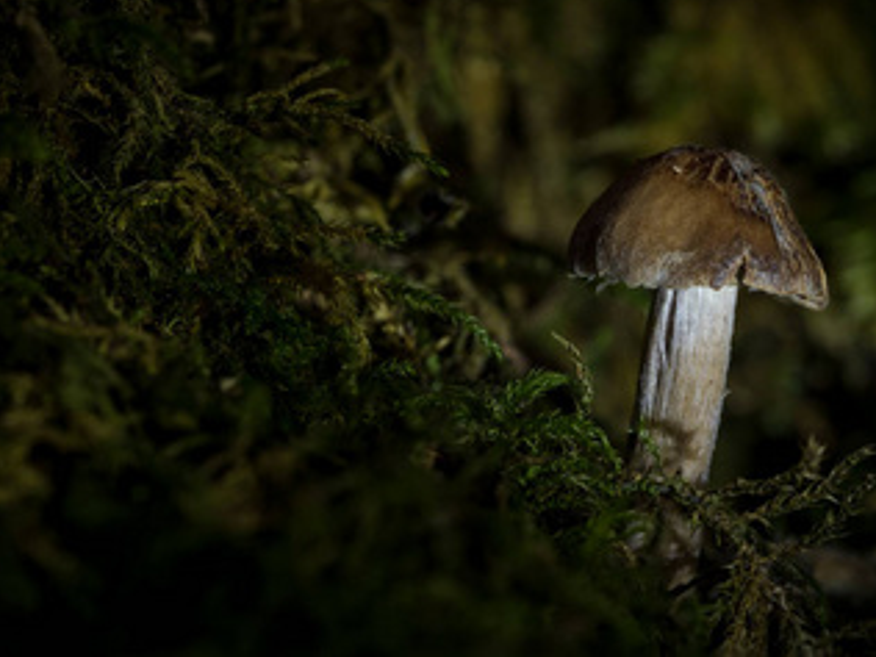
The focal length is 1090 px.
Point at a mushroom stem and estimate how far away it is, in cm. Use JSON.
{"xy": [683, 406], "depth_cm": 13.7}
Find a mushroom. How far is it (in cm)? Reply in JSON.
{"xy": [697, 292], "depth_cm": 13.8}
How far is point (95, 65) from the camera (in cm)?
11.6
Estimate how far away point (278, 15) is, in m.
0.157
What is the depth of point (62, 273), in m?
0.105
